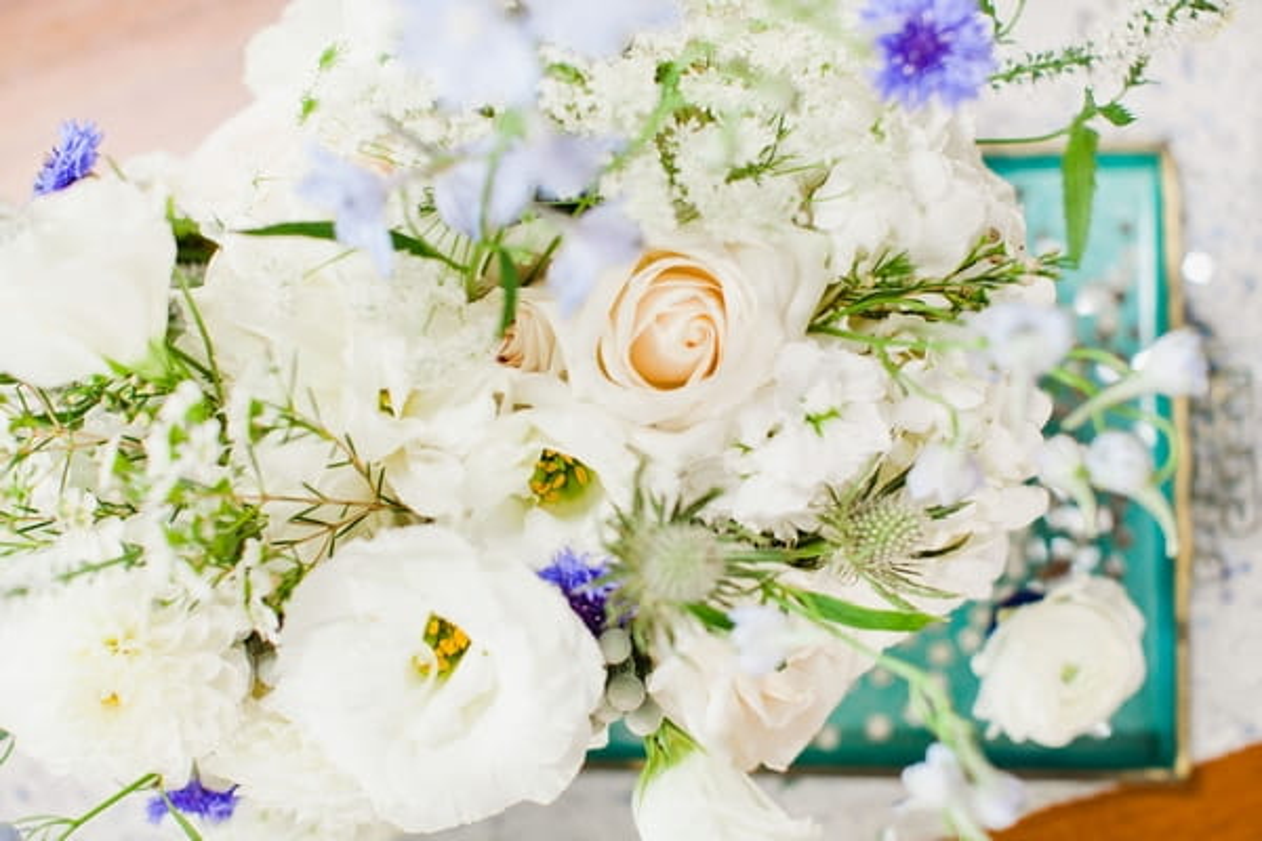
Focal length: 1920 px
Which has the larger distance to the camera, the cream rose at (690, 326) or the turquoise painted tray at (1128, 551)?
The turquoise painted tray

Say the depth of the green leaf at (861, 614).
415 mm

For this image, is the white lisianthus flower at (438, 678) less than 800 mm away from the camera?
Yes

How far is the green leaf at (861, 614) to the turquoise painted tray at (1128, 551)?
285 mm

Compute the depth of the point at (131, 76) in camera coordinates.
779 mm

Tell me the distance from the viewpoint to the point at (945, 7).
384 mm

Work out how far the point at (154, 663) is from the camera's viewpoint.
424 mm

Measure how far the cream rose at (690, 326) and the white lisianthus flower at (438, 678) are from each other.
100 mm

